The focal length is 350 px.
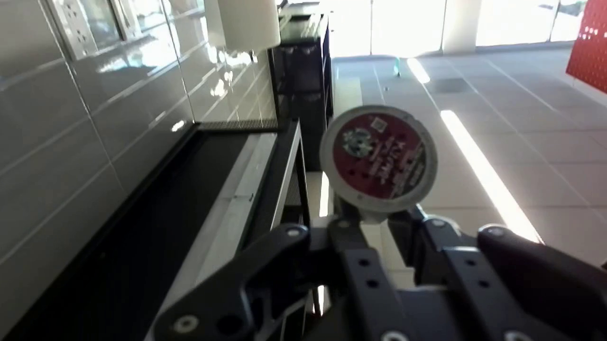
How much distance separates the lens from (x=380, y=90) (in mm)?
3738

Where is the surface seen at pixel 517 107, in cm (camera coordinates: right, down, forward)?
(193.3, -59.0, 318.3)

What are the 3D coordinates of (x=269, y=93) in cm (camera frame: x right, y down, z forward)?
(-21.5, -45.5, 201.0)

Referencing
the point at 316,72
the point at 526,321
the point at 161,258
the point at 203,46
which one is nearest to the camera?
the point at 526,321

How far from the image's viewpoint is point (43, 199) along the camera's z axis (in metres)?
0.538

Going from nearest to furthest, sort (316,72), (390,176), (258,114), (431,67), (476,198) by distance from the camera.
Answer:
(390,176), (258,114), (316,72), (476,198), (431,67)

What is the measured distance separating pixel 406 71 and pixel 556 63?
167.2 centimetres

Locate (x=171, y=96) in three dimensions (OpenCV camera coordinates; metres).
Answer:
(-0.354, -0.197, 0.917)

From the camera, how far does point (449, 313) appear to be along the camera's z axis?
86 millimetres

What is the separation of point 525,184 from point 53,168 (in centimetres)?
253.0

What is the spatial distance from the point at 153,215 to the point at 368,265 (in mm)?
692

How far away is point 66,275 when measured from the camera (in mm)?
564

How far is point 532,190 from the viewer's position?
223.8 cm

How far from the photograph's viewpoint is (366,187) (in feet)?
0.442

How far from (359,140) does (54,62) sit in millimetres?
611

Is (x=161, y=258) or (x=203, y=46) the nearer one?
(x=161, y=258)

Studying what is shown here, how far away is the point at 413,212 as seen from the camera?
5.40 inches

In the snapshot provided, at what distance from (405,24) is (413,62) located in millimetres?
478

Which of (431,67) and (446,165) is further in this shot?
(431,67)

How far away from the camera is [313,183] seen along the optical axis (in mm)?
2331

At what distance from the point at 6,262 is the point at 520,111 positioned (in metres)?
3.577

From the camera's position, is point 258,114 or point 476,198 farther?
point 476,198

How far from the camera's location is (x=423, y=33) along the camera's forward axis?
4348mm
